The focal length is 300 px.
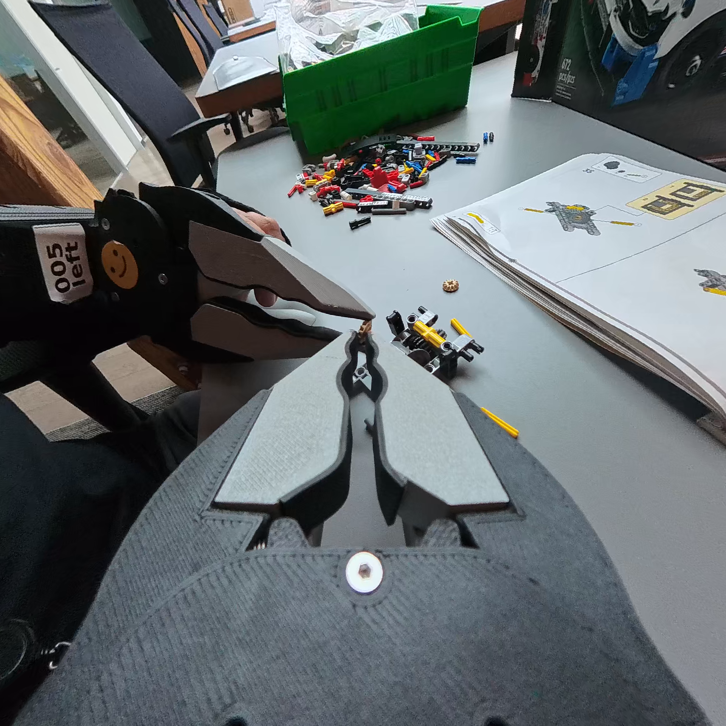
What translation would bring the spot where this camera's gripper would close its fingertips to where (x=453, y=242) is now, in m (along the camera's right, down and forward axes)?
(0.085, -0.098, 0.131)

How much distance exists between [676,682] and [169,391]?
1.43 meters

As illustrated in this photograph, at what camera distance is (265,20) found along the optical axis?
8.040 feet

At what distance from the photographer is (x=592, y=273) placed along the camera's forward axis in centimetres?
21.6

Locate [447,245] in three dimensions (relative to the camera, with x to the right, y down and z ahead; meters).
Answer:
(0.079, -0.110, 0.285)

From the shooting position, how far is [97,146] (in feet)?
11.05

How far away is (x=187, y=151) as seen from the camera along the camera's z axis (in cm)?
123.5

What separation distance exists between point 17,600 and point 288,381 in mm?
204

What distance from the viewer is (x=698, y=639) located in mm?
112

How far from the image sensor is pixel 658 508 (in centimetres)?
13.7

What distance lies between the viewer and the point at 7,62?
279.7 cm

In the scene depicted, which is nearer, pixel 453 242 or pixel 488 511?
pixel 488 511

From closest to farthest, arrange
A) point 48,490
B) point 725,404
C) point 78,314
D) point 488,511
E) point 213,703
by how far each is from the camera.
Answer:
point 213,703 → point 488,511 → point 725,404 → point 48,490 → point 78,314

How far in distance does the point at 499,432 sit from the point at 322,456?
0.05 meters

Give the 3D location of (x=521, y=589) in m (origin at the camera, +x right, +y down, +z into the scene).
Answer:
(0.025, 0.036, 0.048)

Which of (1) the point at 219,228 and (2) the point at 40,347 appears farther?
(2) the point at 40,347

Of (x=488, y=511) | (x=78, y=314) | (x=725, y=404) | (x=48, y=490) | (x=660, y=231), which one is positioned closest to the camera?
(x=488, y=511)

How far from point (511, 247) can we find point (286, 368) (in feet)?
0.69

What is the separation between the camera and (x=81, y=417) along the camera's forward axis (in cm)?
125.3

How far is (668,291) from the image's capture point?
19.4cm

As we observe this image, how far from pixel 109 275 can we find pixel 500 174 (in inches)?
14.96

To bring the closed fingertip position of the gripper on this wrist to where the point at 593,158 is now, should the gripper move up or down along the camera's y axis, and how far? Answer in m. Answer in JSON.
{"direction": "up", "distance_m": 0.200}

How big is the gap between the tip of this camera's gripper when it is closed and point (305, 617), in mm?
120

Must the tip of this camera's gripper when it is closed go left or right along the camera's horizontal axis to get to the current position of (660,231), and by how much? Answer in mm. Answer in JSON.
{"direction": "right", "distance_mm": 229}

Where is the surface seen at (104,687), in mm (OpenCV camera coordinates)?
(-33, 41, 39)

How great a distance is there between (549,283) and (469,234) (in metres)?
0.09
